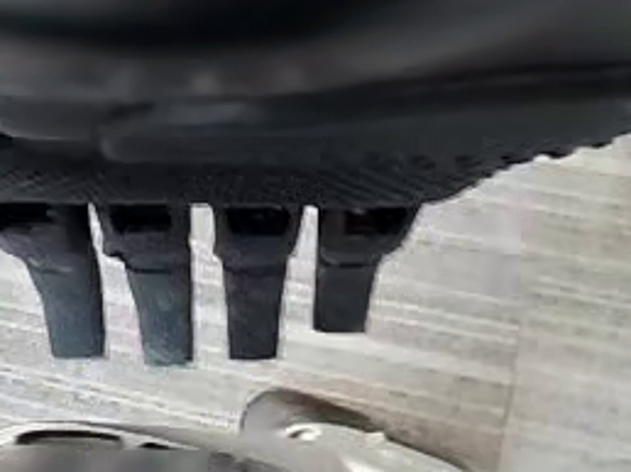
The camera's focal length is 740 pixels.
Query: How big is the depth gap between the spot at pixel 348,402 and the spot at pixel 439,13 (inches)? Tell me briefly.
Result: by 24.6 inches
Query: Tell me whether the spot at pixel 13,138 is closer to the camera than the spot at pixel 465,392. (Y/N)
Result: Y
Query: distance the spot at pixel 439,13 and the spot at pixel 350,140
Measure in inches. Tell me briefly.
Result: Looks like 0.7 inches.
